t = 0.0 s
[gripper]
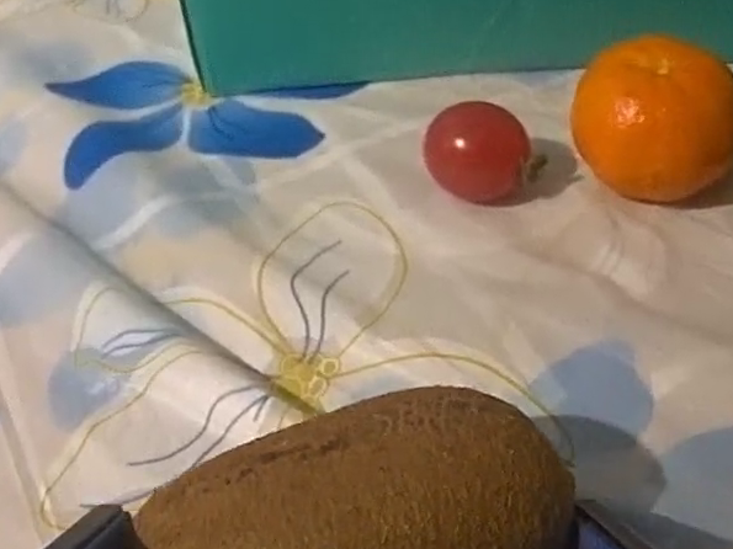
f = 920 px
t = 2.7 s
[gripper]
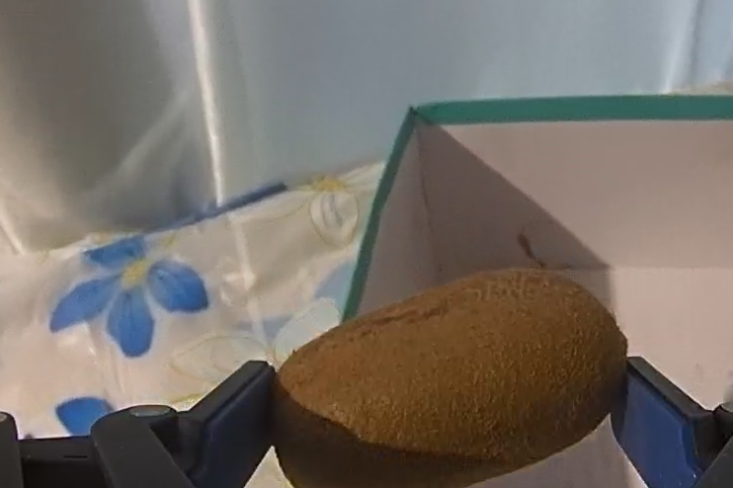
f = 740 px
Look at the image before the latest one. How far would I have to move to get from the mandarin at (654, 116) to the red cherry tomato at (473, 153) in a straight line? Roughly 4.6 cm.
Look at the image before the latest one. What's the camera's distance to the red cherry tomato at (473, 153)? That's 22.7 cm.
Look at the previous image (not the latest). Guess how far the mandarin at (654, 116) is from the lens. Around 21.1 cm.
